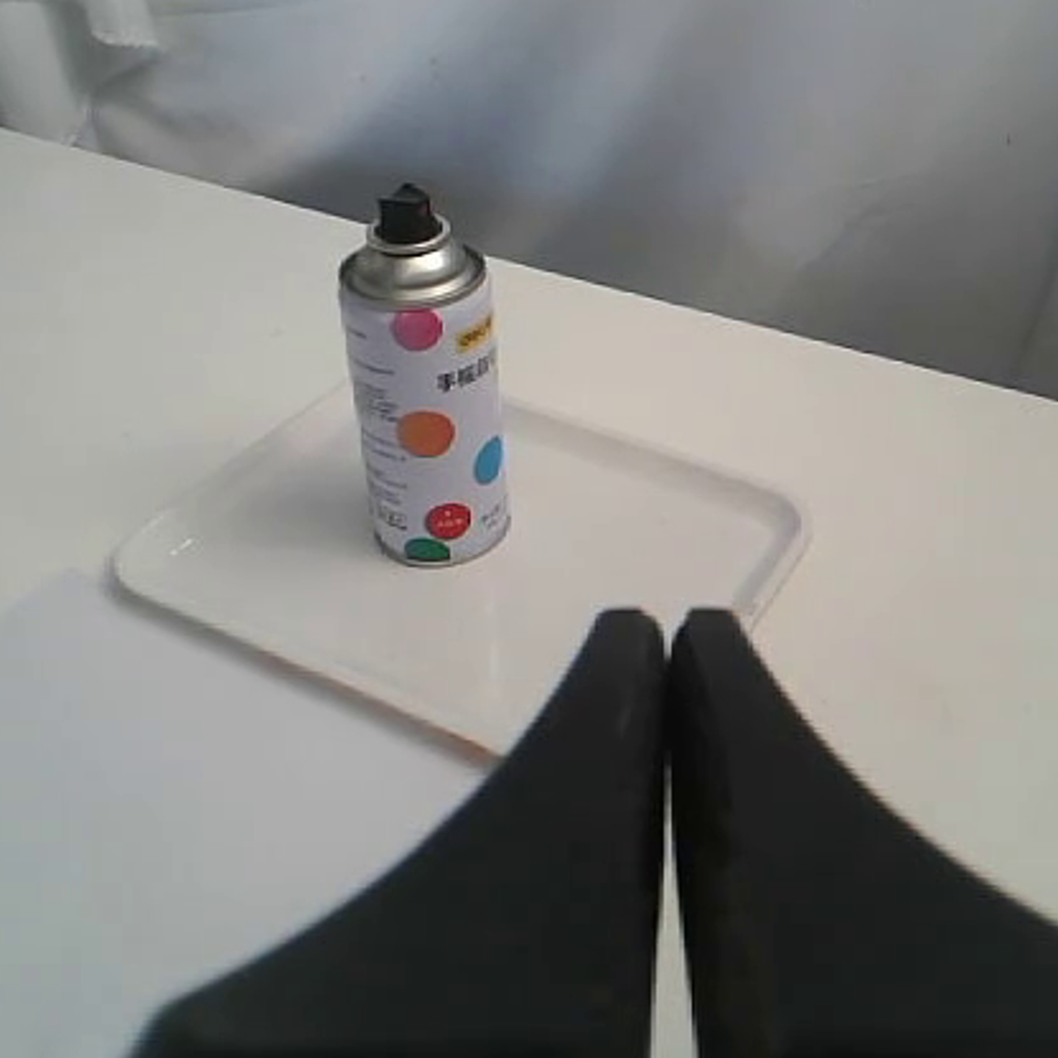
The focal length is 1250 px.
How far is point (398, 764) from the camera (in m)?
0.459
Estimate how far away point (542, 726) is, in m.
0.092
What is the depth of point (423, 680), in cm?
49.0
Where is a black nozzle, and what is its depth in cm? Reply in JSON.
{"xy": [410, 222], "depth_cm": 46.5}
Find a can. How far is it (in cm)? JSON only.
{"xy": [415, 296], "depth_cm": 46.0}
